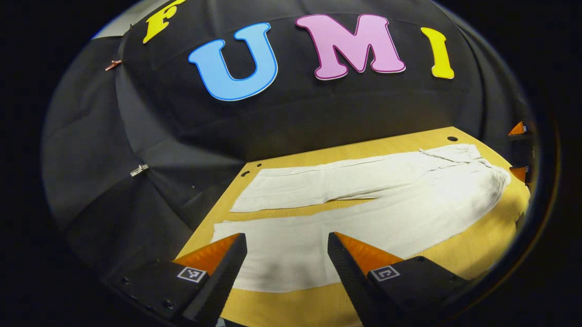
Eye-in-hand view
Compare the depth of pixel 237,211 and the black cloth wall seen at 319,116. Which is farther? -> The black cloth wall seen at 319,116 is deeper.
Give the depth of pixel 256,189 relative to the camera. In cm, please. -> It's 56.0 cm away.
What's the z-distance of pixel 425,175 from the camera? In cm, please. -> Roughly 35.6 cm from the viewpoint.
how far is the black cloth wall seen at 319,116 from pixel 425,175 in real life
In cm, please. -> Somewhere around 42.0 cm.
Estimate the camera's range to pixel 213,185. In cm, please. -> Depth: 77.5 cm.
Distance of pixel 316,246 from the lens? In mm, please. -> Around 294 mm.
